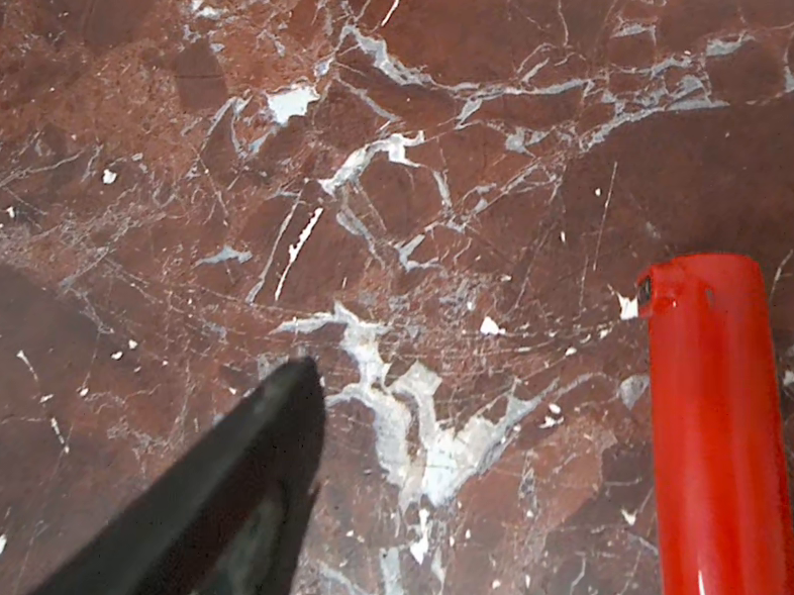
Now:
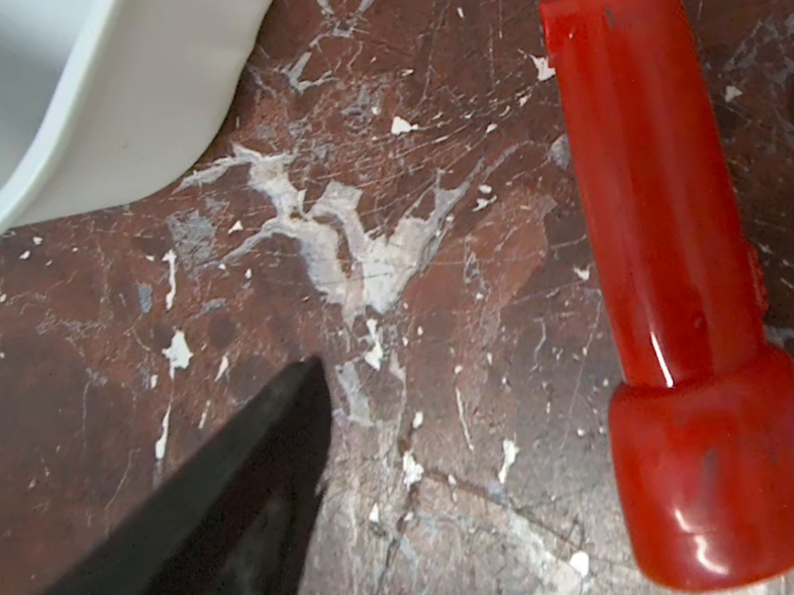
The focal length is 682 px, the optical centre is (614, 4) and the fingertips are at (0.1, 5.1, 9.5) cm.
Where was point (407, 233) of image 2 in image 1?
[475, 433]
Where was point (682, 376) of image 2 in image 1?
out of view
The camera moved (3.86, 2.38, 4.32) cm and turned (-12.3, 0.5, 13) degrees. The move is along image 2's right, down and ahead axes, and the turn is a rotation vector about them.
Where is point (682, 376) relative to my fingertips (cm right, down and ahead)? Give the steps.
Same point in image 1: out of view, so can't triangulate
Depth ≈ 14.5 cm
Right of the camera ≈ 1.5 cm
Down from the camera ≈ 7.4 cm
From the fingertips = (right, down, depth) - fingertips = (1.5, 7.4, 14.5) - (0.1, 5.1, 9.5) = (1.4, 2.3, 5.0) cm
Between the fingers? no
